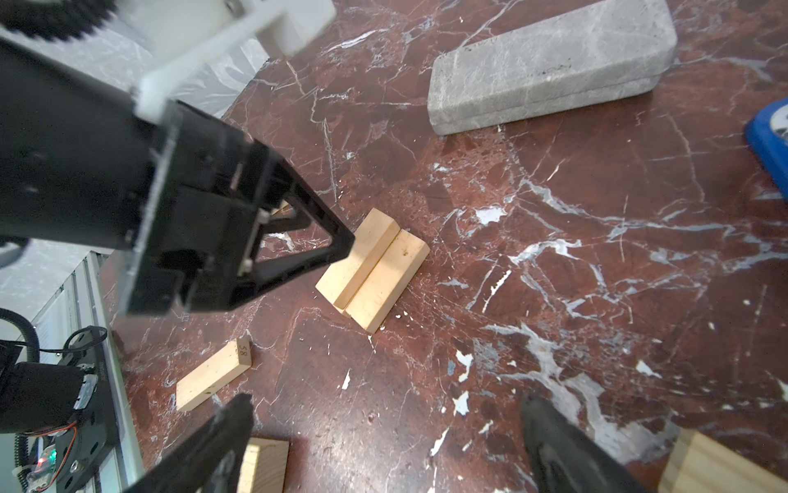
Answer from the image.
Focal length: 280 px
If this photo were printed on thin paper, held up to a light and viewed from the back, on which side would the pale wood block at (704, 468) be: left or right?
left

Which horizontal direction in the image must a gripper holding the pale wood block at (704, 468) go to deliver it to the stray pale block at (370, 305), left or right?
left

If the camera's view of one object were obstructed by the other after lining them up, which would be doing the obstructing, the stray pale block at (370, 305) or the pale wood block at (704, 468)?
the pale wood block

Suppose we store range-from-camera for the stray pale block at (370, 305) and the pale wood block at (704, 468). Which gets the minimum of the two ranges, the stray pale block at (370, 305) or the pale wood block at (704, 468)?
the pale wood block

